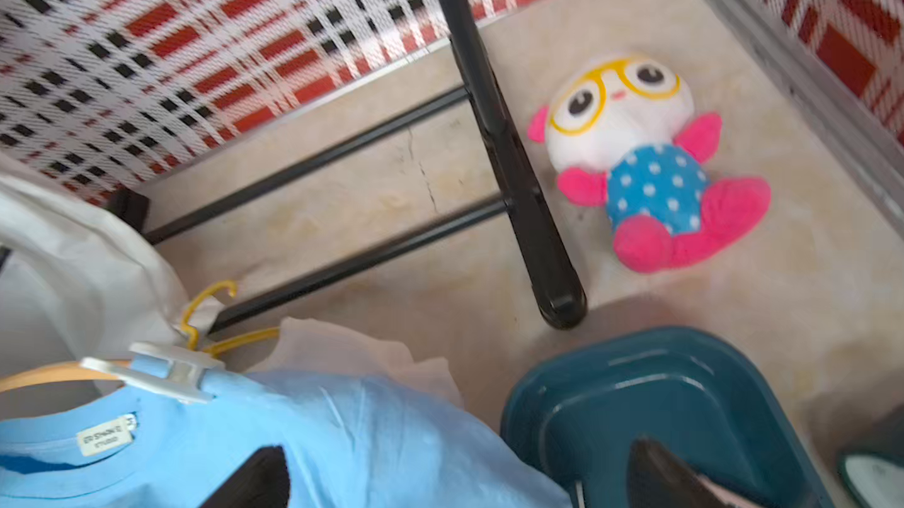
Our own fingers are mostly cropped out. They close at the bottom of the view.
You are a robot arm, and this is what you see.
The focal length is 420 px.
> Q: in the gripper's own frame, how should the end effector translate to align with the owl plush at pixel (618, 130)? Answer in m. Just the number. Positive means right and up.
(0.132, 0.008)
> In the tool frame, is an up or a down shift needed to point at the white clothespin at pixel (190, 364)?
down
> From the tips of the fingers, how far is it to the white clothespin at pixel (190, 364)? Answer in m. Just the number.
0.199
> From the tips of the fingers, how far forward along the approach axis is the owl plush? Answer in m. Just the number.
0.283
